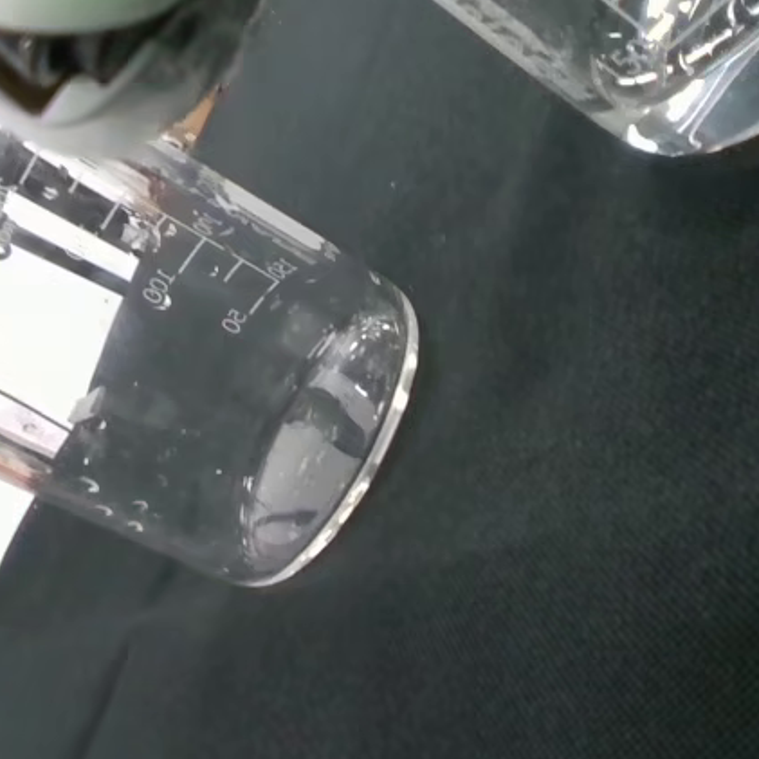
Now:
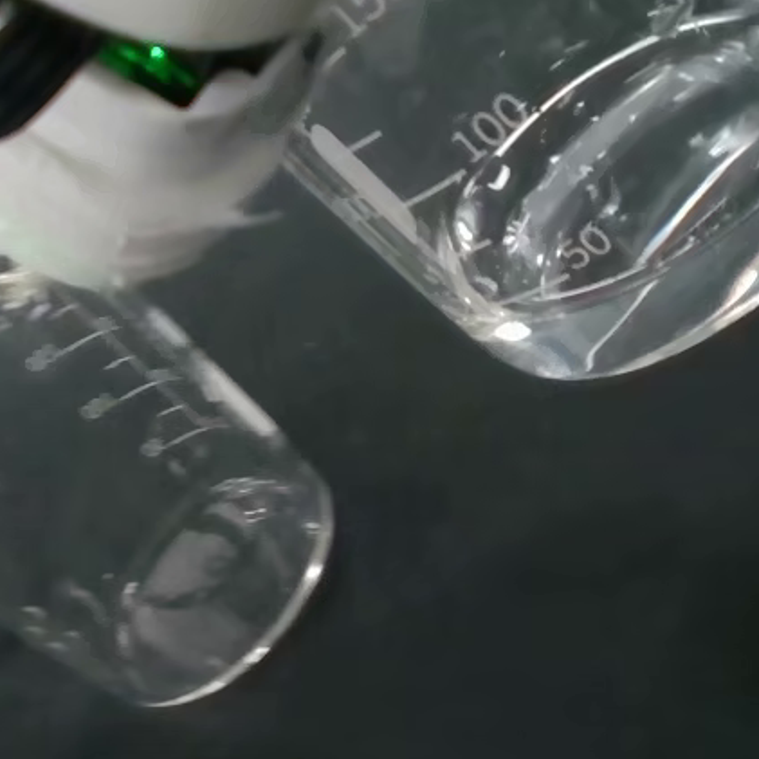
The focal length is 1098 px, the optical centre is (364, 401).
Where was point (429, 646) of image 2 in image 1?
[511, 419]
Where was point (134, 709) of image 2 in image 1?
[256, 590]
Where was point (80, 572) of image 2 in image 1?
[128, 432]
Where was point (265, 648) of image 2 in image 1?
[361, 487]
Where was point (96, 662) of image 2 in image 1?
[184, 536]
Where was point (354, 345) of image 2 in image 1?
[434, 172]
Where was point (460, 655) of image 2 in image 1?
[541, 414]
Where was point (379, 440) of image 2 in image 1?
[458, 247]
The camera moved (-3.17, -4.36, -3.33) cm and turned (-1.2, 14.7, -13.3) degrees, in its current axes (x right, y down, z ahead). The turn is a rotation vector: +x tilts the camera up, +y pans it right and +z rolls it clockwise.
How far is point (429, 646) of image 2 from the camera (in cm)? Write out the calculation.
Match in image 1: (511, 419)
Lens distortion: small
Without the rotation = (511, 419) rotated by (1.2, -14.7, 13.3) degrees = (225, 397)
Parallax in y = 397 - 646 = -249 px
Pixels from centre = 397 - 401 = -4 px
Depth = (focal length · move down - pixels from centre · move ahead) / parallax = (1098 · (-4.36) - (-4) · (-3.33)) / (-249) = (-4787.28 - 13.32) / (-249) = -4800.6 / (-249) = 19.3 cm
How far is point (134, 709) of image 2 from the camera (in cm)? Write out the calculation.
Match in image 1: (256, 590)
Lens distortion: small
Without the rotation = (256, 590) rotated by (1.2, -14.7, 13.3) degrees = (-81, 512)
Parallax in x = -81 - 134 = -215 px
Pixels from centre = -81 - 364 = -445 px
Depth = (focal length · move right - pixels from centre · move ahead) / parallax = (1098 · (-3.17) - (-445) · (-3.33)) / (-215) = (-3480.66 - 1481.85) / (-215) = -4962.51 / (-215) = 23.1 cm
